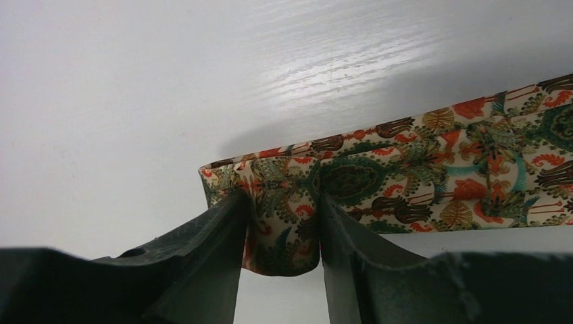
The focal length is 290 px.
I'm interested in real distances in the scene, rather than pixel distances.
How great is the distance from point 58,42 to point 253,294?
240 mm

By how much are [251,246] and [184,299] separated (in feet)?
0.238

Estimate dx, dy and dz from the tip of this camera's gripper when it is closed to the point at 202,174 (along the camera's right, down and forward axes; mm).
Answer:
(-43, -12, 9)

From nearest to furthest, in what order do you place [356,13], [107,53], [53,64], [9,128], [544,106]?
[544,106]
[356,13]
[107,53]
[53,64]
[9,128]

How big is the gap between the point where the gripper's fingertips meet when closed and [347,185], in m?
0.037

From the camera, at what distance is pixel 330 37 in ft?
0.507

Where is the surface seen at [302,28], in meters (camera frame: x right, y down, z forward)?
(0.006, -0.074, 0.158)

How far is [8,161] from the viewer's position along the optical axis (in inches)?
10.96

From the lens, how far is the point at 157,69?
19.6cm

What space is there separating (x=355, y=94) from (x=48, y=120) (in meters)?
0.255

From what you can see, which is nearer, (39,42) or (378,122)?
(378,122)

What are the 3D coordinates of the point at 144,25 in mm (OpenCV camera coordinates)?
(-96, -92, 191)

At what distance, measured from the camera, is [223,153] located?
0.635ft

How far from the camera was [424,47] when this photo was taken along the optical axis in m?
0.141

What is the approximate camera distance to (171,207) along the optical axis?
0.726 ft

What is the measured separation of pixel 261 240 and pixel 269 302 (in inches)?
3.83

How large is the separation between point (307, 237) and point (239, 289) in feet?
0.369

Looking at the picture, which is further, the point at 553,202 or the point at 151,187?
the point at 151,187

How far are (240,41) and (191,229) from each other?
121mm

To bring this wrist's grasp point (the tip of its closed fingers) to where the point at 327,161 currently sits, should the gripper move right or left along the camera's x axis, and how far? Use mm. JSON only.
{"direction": "right", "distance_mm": 25}

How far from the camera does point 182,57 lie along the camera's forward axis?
0.614ft

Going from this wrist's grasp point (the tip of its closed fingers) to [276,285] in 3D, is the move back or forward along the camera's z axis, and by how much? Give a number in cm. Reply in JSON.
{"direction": "forward", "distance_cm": 5.7}

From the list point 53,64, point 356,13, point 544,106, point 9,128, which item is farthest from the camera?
point 9,128

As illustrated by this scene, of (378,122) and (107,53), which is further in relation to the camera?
(107,53)

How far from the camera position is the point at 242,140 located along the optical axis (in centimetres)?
18.7

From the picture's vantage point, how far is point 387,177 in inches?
6.01

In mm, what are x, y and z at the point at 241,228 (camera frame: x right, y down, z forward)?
(-23, 29, 136)
